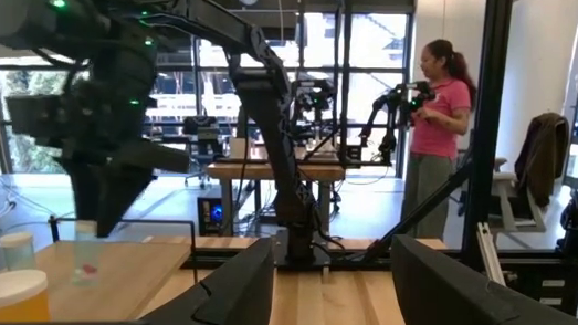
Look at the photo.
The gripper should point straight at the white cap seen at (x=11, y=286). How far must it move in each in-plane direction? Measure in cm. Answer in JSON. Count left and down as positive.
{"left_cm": 20.9, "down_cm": 9.1}
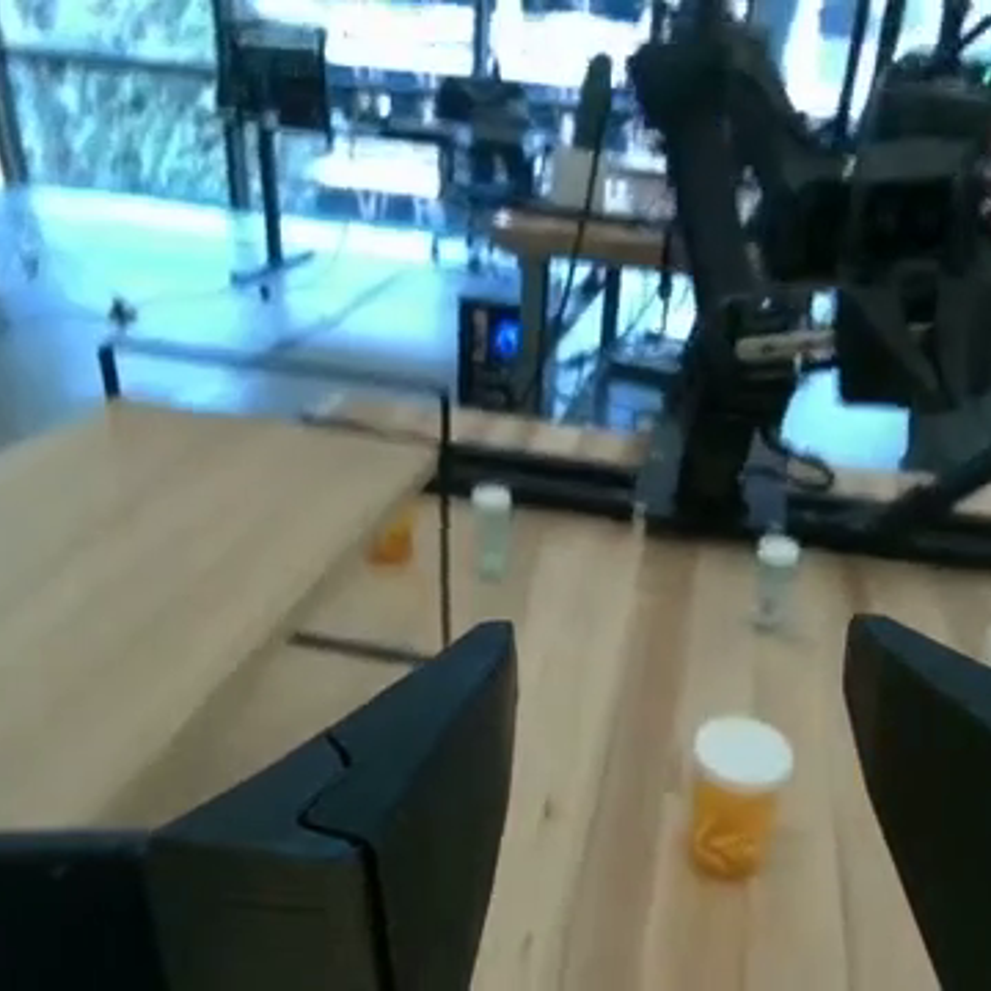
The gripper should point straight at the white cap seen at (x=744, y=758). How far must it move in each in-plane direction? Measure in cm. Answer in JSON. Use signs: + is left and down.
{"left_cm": -5.5, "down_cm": 19.1}
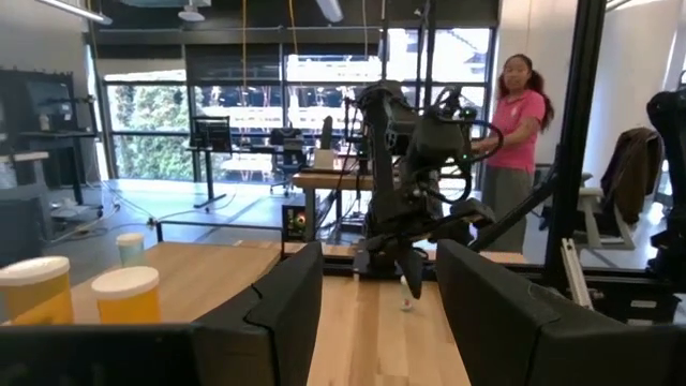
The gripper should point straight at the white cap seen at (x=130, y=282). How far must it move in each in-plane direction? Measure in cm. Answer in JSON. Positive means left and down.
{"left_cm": 17.8, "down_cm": 9.9}
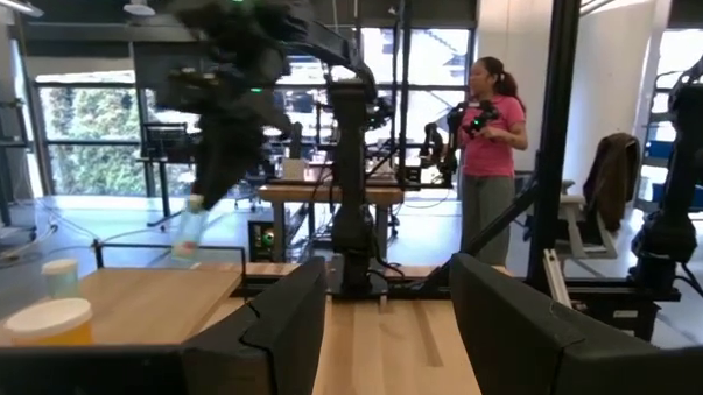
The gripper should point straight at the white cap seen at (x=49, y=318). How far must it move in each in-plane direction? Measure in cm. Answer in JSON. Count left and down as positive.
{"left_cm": 20.9, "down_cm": 9.7}
